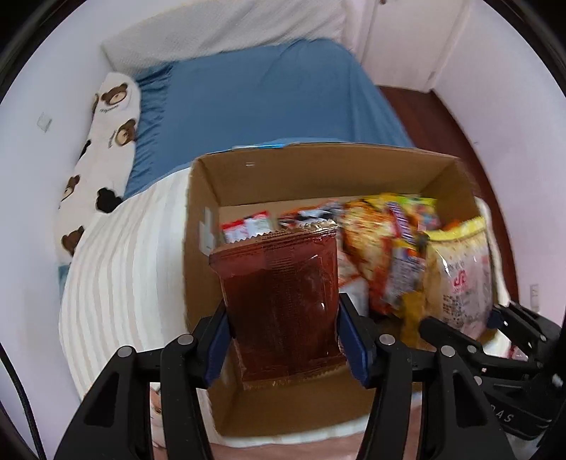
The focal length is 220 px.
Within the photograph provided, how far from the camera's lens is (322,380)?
0.199m

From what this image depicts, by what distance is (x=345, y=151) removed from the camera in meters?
0.208

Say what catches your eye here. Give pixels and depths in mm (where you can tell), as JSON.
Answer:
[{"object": "striped cream blanket", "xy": [116, 275], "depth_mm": 246}, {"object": "bear-print pillow", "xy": [103, 155]}, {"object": "dark red snack packet", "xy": [279, 298], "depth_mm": 107}, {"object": "open cardboard box", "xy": [201, 283]}, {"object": "blue sheet", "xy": [258, 95], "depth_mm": 756}]

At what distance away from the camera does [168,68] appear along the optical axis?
799 mm

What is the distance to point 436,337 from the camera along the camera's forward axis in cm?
10.8

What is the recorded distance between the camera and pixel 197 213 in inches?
7.34

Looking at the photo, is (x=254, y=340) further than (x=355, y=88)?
No

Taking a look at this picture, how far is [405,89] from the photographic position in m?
1.397

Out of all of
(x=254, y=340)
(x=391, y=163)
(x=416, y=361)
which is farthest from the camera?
(x=391, y=163)

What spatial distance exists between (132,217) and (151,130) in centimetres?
67.7

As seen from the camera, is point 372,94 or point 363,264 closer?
point 363,264

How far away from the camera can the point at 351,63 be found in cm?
82.2

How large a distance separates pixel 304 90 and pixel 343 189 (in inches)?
28.77

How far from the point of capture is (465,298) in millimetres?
127

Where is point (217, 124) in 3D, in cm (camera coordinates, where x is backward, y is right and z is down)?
(-72.2, -25.6, -43.6)

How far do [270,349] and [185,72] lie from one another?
1.257 meters

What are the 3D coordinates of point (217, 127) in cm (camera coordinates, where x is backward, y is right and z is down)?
(-71.9, -25.4, -42.2)

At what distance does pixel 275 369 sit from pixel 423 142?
5.560ft
